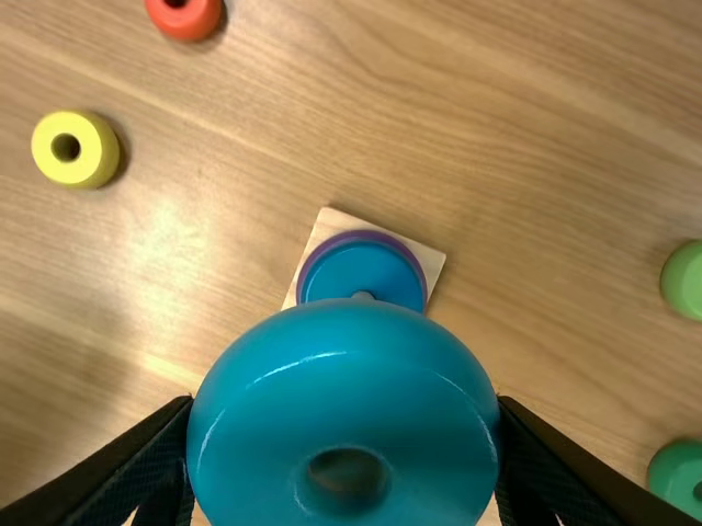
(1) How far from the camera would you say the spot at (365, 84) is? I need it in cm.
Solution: 26.9 cm
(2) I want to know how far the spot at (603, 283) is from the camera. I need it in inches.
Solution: 11.3 in
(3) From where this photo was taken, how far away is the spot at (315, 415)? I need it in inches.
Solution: 2.8 in
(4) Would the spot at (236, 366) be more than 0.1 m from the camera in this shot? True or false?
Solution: false
